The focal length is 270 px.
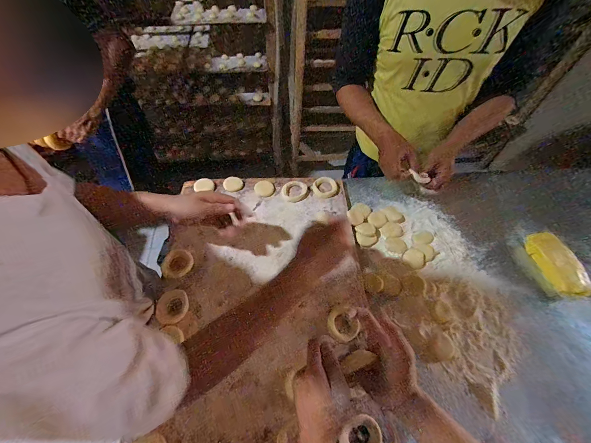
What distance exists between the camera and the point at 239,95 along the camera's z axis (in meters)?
1.547

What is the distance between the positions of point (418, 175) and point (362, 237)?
0.209m

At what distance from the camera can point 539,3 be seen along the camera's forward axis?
52.8cm

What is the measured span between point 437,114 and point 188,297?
775 mm

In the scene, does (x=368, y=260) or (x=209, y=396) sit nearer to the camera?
(x=209, y=396)

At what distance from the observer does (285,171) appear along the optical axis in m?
1.819

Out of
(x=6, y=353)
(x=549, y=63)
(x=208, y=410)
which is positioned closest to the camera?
(x=6, y=353)

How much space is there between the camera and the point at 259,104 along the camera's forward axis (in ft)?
5.106

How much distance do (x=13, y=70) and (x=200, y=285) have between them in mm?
810

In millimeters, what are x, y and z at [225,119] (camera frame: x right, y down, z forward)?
(-431, -624, 1647)

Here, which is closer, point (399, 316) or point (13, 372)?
point (13, 372)

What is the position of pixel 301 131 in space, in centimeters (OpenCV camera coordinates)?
(3.8, -55.6, 165.2)

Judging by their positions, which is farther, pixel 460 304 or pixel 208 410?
pixel 460 304

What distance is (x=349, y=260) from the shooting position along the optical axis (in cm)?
60.8

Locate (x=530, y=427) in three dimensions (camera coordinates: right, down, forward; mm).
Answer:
(396, 348, 454)

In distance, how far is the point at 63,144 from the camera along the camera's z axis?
86.2 cm

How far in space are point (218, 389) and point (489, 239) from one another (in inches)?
27.31

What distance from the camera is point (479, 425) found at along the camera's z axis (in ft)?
1.484

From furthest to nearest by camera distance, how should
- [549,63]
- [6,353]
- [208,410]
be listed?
[549,63], [208,410], [6,353]

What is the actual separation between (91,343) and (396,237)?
60.4cm

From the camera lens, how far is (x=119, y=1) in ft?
4.324

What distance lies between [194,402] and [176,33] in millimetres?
1785

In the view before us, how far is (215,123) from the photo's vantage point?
1649mm
